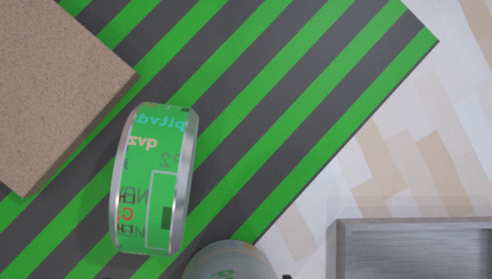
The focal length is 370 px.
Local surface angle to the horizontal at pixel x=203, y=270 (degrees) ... 90
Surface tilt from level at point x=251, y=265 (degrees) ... 90
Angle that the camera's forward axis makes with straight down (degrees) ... 6
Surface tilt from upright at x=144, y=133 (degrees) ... 56
